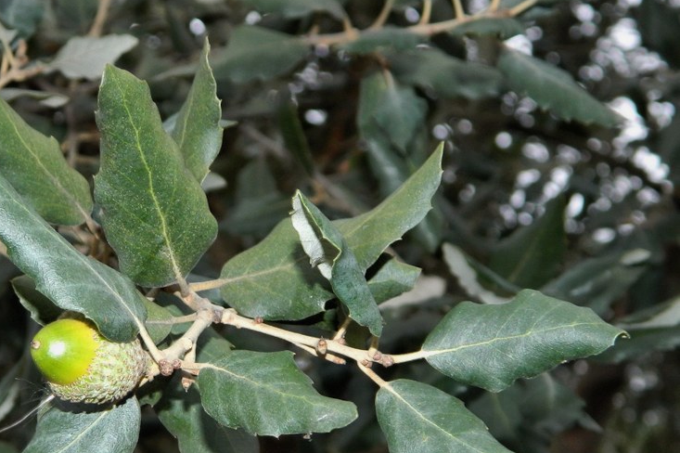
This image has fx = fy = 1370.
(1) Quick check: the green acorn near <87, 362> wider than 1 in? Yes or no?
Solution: no
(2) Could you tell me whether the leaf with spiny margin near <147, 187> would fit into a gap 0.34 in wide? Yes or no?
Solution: no
